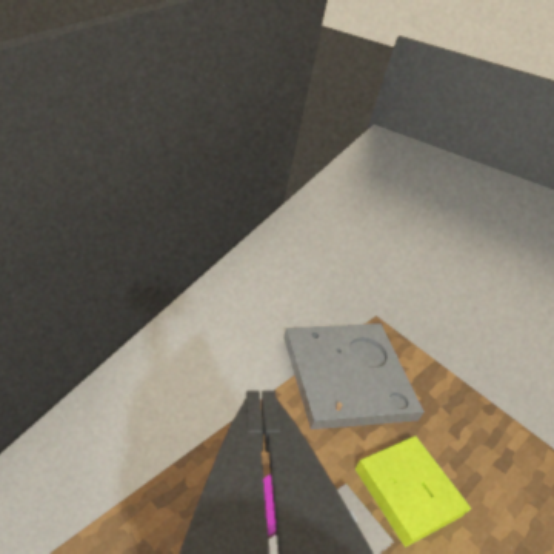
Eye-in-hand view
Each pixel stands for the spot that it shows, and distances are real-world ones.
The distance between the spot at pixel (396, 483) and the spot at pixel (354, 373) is 0.140 meters.
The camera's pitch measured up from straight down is 49 deg.
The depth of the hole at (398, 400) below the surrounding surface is 0.007 meters.
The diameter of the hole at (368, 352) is 0.050 meters.
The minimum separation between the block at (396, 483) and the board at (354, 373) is 0.030 meters.
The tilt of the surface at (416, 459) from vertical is 90 deg.
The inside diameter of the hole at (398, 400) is 0.023 meters.
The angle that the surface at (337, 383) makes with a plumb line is 90 deg.
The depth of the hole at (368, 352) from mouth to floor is 0.009 meters.
